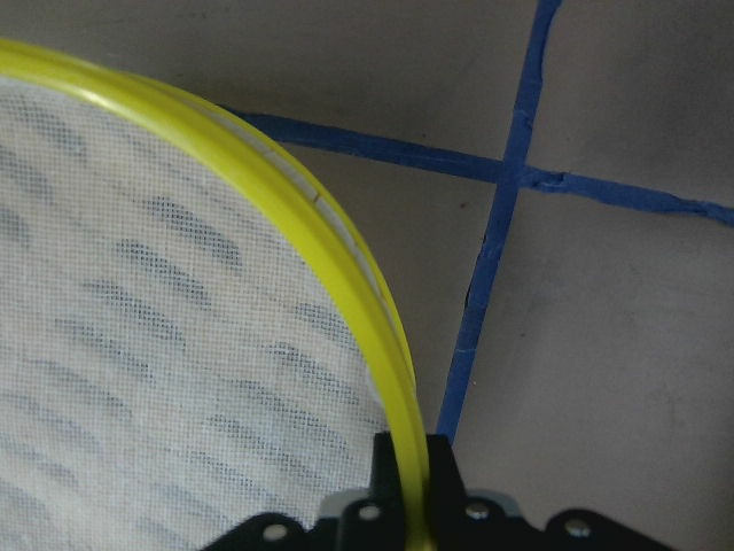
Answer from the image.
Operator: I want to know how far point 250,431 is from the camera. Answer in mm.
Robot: 157
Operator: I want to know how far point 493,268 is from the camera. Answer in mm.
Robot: 243
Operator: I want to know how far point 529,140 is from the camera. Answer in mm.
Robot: 230
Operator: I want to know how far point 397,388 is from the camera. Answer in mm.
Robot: 121
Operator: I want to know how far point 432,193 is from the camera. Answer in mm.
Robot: 234
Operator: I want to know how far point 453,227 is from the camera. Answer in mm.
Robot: 238
